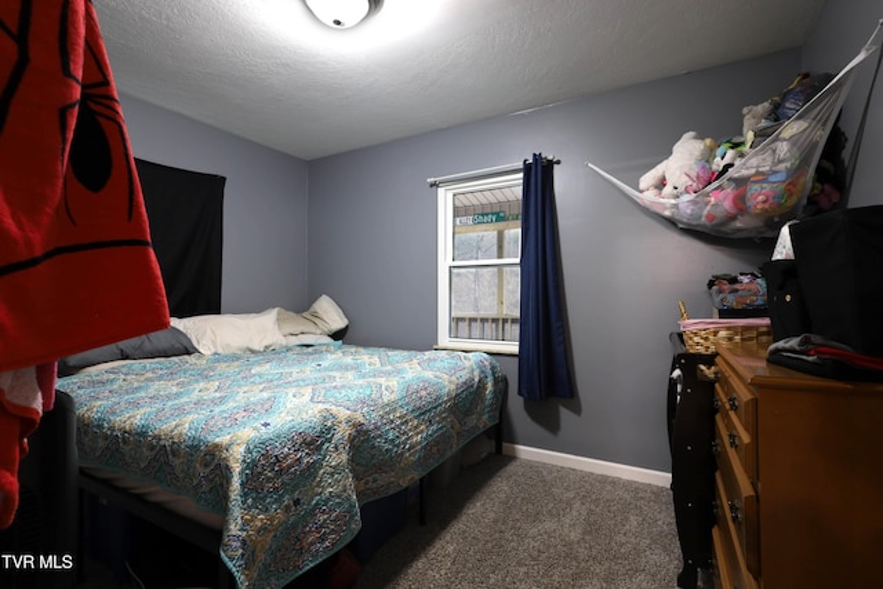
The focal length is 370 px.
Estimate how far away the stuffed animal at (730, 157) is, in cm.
176.5
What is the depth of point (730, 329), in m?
1.41
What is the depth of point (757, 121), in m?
1.67
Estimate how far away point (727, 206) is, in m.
1.70
